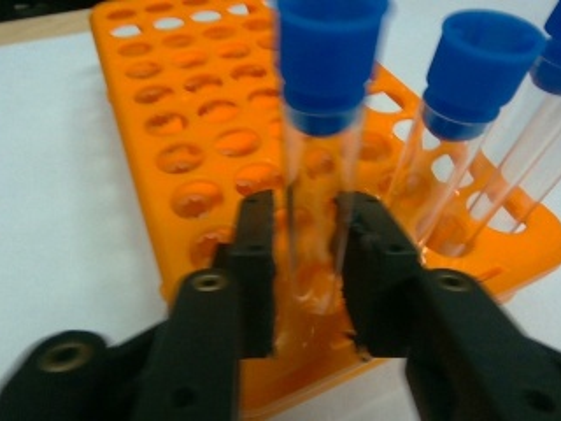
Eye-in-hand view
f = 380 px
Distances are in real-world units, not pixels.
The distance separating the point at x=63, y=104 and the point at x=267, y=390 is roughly 235 mm.
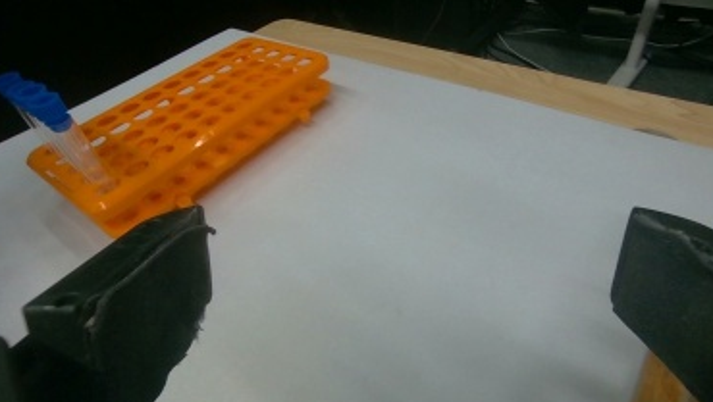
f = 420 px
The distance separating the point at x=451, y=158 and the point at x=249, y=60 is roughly 223 mm.
